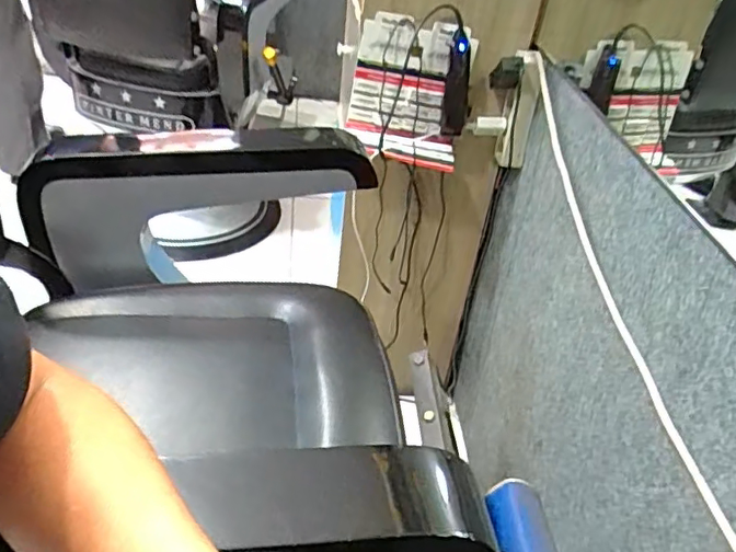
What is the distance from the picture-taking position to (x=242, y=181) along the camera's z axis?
0.850 m

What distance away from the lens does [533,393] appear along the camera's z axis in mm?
1059

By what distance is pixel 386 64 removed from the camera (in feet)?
3.476

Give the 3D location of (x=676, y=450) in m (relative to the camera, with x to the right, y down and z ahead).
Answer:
(0.320, 0.181, 0.655)

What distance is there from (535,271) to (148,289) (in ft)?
2.066

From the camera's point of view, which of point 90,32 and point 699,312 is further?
point 90,32

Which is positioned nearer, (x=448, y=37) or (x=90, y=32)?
(x=448, y=37)

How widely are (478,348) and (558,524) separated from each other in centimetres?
45.6

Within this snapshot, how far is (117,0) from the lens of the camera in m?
1.388

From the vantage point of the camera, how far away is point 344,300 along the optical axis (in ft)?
2.921

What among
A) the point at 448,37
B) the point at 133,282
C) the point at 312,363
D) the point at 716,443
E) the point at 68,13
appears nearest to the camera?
the point at 716,443

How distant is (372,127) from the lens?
3.657ft

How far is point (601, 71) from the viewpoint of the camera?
1.072 m

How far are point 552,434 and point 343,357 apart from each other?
1.327 ft

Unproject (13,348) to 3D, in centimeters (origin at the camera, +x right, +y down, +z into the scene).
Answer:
(-19.0, 3.9, 33.8)

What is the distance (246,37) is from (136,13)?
26.9 centimetres

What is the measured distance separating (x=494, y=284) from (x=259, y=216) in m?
0.913

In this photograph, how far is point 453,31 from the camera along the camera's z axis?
100.2 cm

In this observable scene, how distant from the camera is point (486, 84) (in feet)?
3.561

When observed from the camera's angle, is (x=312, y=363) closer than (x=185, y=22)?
Yes

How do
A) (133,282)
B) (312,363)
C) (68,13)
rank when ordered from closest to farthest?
(312,363) → (133,282) → (68,13)

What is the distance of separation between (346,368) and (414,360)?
0.207m

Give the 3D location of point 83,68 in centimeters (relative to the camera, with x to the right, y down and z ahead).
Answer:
(-72.7, -53.1, 161.5)
